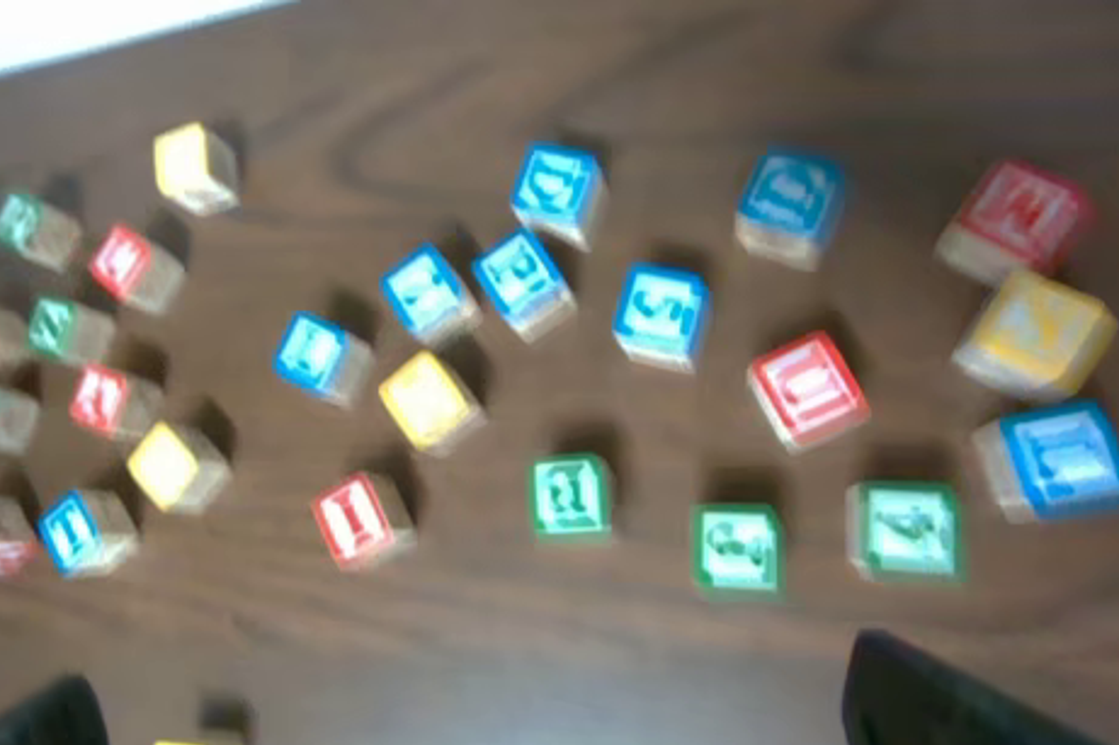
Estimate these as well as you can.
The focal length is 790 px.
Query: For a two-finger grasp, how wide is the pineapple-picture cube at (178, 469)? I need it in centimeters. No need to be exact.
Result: 4
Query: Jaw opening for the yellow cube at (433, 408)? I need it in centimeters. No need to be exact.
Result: 4
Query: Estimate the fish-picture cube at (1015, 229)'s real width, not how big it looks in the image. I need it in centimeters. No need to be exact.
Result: 4
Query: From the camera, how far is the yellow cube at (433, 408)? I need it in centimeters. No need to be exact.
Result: 34
